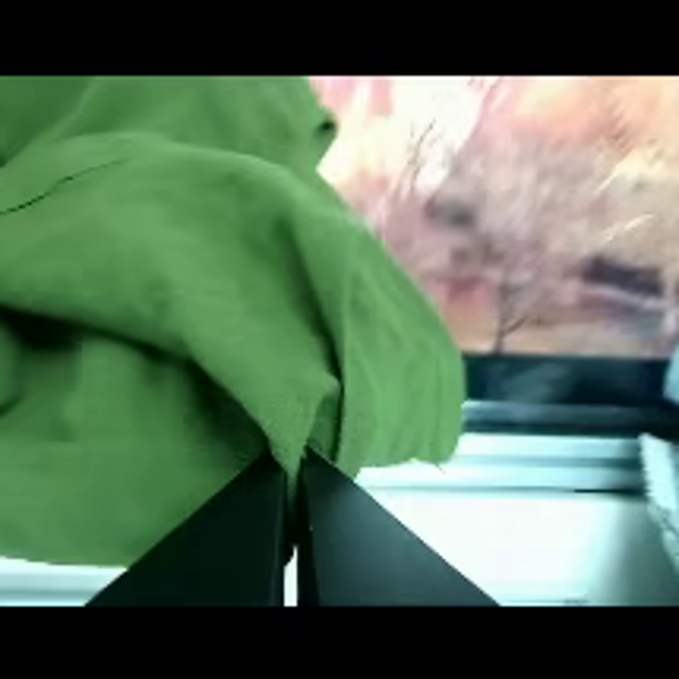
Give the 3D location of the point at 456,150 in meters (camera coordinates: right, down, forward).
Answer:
(0.077, -0.126, 0.496)

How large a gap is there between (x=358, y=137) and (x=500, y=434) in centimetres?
22.8

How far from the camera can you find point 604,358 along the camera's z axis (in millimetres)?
525

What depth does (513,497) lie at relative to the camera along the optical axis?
52.8 cm

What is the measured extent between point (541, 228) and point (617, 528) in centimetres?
22.5

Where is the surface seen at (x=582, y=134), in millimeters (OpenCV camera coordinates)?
(161, -136, 504)

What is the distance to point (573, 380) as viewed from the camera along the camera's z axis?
0.525 meters

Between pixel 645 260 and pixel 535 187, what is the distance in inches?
3.64

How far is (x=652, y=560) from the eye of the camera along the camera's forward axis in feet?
1.777

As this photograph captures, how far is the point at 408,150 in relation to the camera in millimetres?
492

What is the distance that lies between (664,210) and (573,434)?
164 millimetres

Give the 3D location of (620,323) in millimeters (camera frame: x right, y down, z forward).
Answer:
(195, -10, 523)

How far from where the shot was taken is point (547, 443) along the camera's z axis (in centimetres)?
52.8

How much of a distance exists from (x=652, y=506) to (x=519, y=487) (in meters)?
0.097

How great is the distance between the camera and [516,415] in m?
0.523

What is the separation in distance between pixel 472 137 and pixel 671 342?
7.90 inches

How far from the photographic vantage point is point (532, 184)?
1.658ft

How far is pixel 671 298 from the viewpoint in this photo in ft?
1.716
